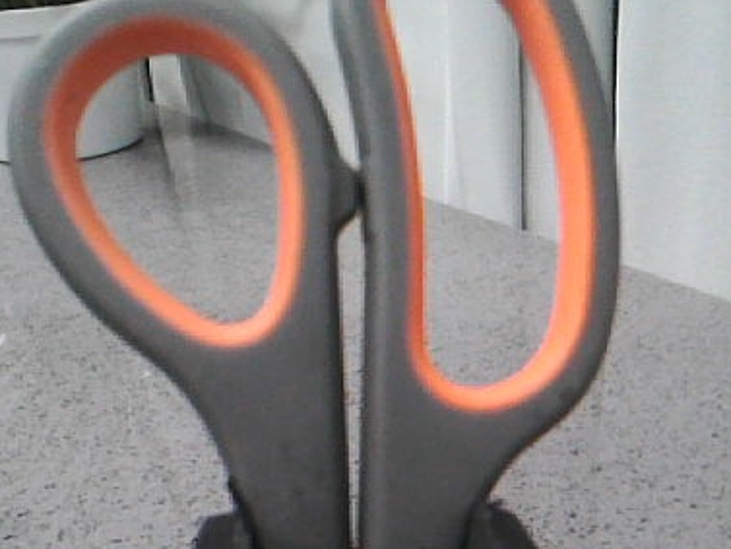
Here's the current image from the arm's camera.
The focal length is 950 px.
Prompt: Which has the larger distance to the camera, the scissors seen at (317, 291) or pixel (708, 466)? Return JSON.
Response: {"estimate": "pixel (708, 466)"}

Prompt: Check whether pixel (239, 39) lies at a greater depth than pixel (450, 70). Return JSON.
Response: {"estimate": false}

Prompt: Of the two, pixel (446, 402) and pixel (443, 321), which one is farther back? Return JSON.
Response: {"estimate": "pixel (443, 321)"}

